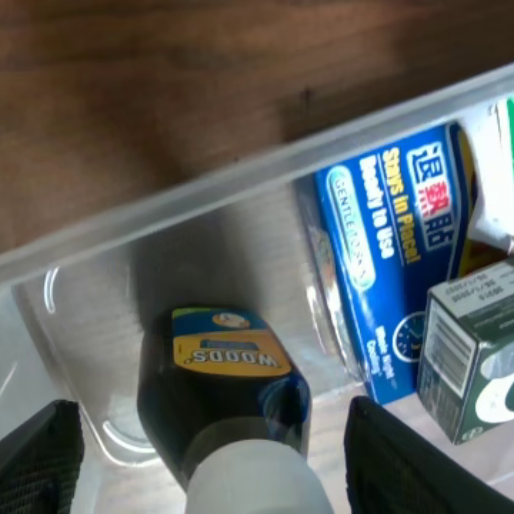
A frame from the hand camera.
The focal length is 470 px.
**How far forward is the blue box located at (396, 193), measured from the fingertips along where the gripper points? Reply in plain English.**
Counting only the direction the gripper points, the blue box is ahead of the jaw tips by 82 millimetres.

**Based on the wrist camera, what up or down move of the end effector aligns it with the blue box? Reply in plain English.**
In the wrist view, the vertical jog that puts the tool tip in line with the blue box is 22 millimetres up.

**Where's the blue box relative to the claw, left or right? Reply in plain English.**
The blue box lies to the gripper's right.

